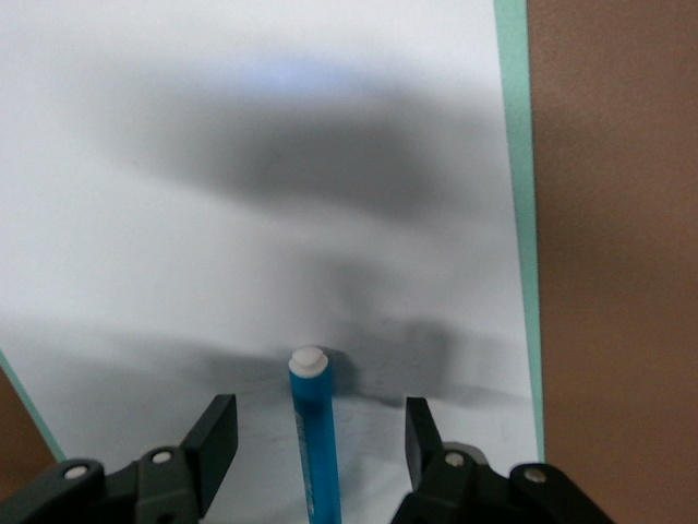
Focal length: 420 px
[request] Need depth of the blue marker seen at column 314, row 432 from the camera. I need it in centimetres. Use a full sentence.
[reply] Relative to the camera, the blue marker seen at column 314, row 432 sits at a depth of 16.9cm.
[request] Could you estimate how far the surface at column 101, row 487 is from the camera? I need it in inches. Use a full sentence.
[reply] In camera coordinates, the surface at column 101, row 487 has a depth of 4.1in.
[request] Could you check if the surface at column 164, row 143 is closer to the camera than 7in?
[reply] yes
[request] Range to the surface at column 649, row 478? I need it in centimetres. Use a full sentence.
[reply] The surface at column 649, row 478 appears at a camera distance of 19.3cm.
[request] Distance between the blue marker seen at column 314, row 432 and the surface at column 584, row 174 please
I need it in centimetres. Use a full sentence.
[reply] The segment joining the blue marker seen at column 314, row 432 and the surface at column 584, row 174 has a length of 13.9cm.
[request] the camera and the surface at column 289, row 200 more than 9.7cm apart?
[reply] yes
